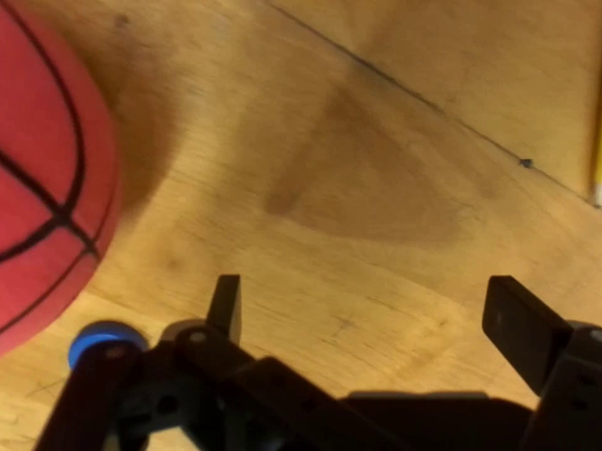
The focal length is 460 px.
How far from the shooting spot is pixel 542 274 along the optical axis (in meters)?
0.242

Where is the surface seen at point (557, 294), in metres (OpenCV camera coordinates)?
(0.134, 0.036, 0.249)

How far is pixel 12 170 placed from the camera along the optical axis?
0.372ft

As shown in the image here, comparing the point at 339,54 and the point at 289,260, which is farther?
the point at 289,260

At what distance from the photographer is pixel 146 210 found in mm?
203

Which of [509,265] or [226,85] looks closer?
[226,85]

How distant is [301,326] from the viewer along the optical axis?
0.239 m

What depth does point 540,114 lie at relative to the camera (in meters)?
0.207

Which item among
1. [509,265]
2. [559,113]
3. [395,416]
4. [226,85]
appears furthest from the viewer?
[509,265]

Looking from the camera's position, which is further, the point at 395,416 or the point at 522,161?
the point at 522,161

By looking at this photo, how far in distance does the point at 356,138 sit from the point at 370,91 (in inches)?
0.79

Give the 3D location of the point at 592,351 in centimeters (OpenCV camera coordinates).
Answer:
(7.0, 3.0, 11.4)

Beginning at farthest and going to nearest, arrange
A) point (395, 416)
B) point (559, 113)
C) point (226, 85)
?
1. point (559, 113)
2. point (226, 85)
3. point (395, 416)

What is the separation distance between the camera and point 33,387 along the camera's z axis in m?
0.236

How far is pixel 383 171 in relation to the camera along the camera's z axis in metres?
0.209

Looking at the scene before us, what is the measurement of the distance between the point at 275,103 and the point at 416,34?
0.062m

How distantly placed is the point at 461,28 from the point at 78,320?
0.714ft

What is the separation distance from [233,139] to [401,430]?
5.51 inches

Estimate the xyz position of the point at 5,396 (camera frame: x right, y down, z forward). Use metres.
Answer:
(-0.157, 0.091, 0.236)

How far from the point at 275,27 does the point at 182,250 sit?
0.106m

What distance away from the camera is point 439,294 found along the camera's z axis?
24.0 centimetres

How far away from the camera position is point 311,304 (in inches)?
9.22

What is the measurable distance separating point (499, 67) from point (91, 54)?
0.540ft
